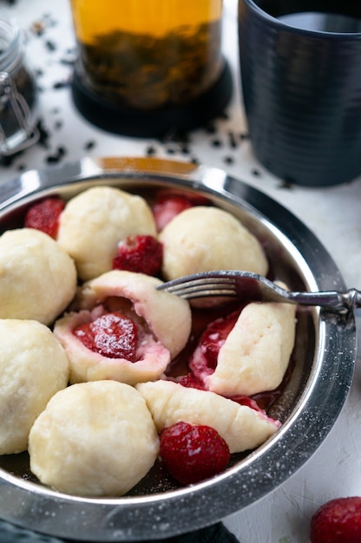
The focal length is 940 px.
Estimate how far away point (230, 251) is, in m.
0.431
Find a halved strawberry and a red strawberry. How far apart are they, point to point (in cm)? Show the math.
Halved strawberry: at (193, 452), depth: about 36.1 cm
Red strawberry: at (212, 343), depth: about 41.4 cm
Gap in the image plane: about 3.9 cm
Depth gap = 41.4 - 36.1 = 5.3 cm
Total distance = sqrt(gap in the image plane^2 + depth gap^2) = sqrt(3.9^2 + 5.3^2) = 6.6 cm
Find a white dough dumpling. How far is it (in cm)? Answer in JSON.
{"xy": [207, 413], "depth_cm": 37.6}
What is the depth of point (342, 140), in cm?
48.1
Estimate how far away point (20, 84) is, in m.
0.520
